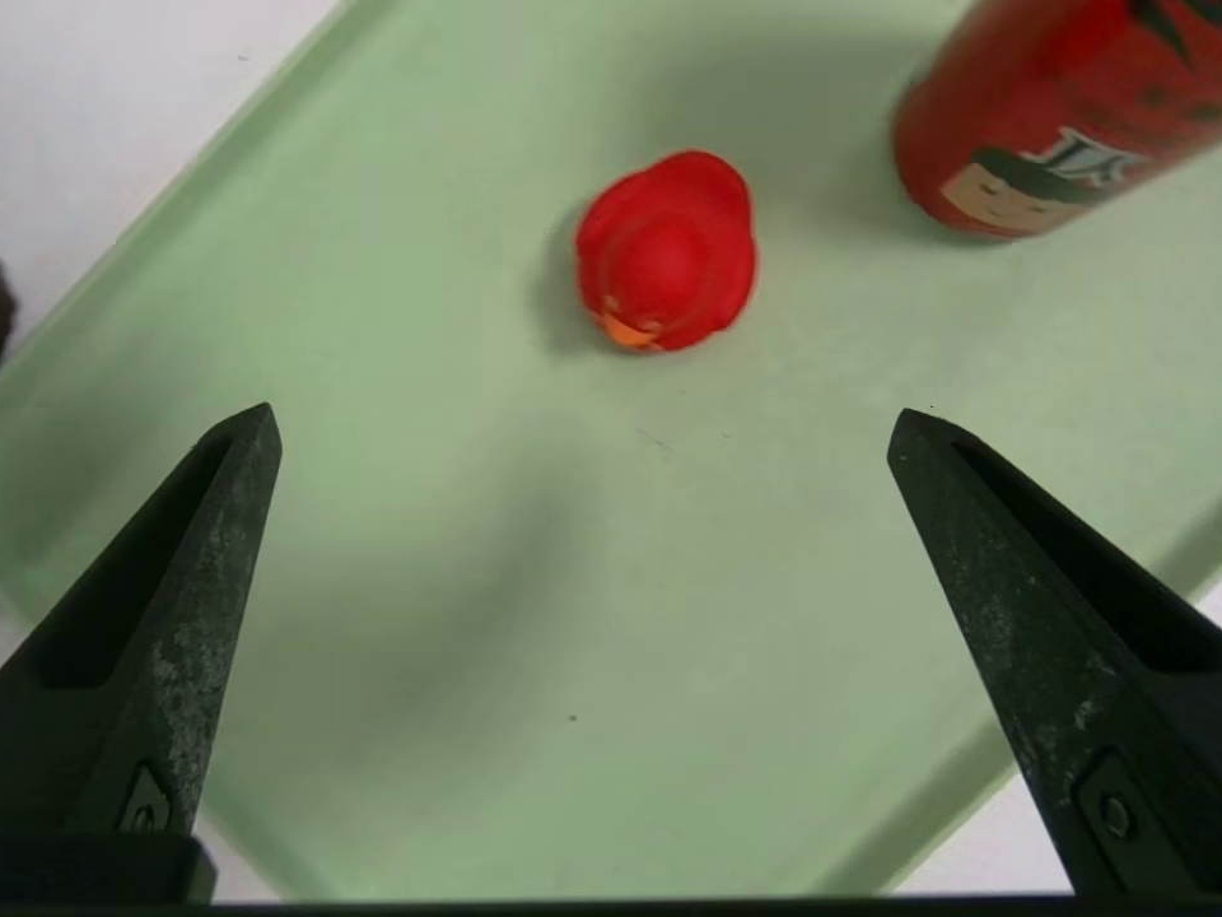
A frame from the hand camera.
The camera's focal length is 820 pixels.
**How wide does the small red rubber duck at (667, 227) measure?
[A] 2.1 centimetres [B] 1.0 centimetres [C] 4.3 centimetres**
C

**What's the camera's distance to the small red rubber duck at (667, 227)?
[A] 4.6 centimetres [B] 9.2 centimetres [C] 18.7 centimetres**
C

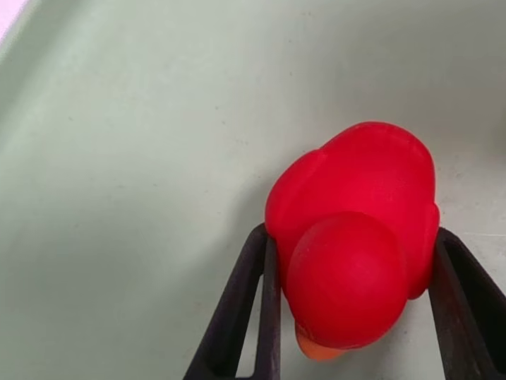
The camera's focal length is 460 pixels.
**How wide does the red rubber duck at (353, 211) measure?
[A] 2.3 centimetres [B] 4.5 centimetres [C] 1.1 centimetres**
B

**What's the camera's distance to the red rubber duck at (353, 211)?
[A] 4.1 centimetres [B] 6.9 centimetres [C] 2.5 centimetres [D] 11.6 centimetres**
D

